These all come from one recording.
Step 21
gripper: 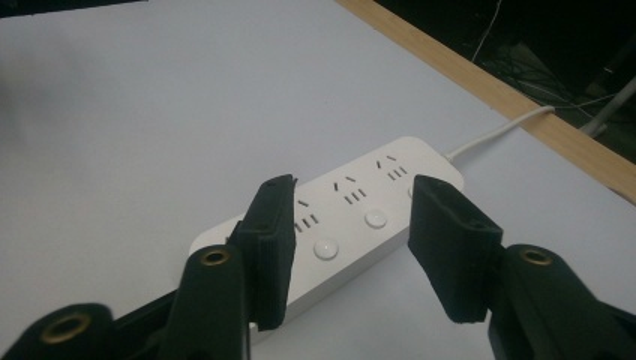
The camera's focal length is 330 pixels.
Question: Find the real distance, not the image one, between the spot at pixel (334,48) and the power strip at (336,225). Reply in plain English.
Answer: Looks like 28.4 centimeters.

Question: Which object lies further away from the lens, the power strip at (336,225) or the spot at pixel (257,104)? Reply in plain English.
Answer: The spot at pixel (257,104) is farther.

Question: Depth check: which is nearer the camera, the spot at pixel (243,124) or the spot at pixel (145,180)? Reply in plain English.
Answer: Pretty sure it's the spot at pixel (145,180).

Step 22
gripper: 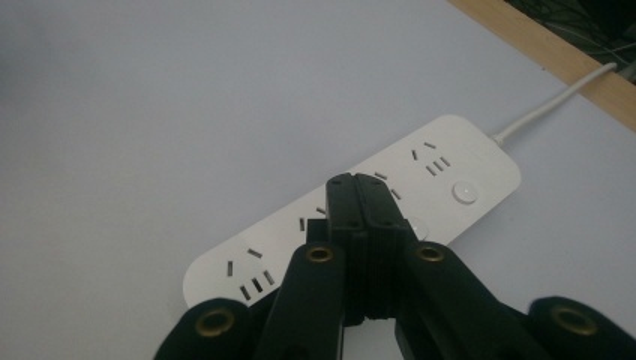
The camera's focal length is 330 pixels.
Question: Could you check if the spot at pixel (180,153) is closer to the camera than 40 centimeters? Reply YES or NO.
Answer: YES

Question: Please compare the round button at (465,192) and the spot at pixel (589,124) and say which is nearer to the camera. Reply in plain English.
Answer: Looks like the round button at (465,192).

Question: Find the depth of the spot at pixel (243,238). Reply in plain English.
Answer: It's roughly 16.6 centimeters from the lens.

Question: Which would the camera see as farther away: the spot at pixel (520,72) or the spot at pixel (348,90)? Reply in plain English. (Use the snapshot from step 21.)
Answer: The more distant is the spot at pixel (520,72).

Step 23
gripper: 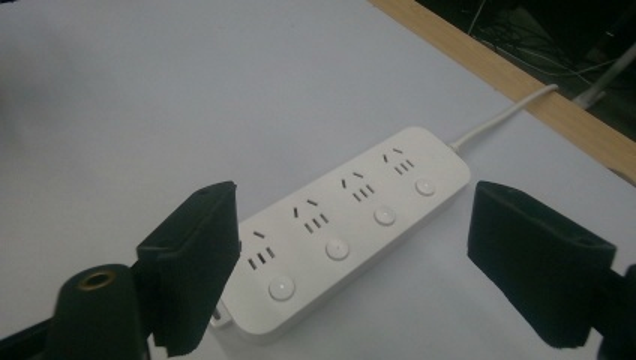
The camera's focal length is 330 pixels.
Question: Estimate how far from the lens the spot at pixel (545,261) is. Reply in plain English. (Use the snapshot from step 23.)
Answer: Somewhere near 7.1 centimeters.

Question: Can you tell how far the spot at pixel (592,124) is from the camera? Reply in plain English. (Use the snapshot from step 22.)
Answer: Somewhere near 27.5 centimeters.

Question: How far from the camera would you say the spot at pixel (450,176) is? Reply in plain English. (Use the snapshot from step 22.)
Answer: It's about 19.5 centimeters away.

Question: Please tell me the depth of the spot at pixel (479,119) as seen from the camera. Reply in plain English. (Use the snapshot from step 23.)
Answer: The camera is 33.4 centimeters from the spot at pixel (479,119).

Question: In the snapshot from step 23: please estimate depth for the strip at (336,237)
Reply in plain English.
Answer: Estimated at 21.1 centimeters.

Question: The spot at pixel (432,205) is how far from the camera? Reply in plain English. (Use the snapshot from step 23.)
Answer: I'd say 23.3 centimeters.

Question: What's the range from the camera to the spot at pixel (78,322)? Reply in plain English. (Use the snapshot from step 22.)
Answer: That's 16.9 centimeters.

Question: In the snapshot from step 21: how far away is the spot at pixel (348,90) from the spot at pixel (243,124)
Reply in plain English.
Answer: Best guess: 12.6 centimeters.

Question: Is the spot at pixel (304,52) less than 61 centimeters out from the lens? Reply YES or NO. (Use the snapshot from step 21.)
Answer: YES

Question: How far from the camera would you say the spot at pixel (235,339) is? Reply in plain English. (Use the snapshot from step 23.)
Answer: Approximately 20.0 centimeters.

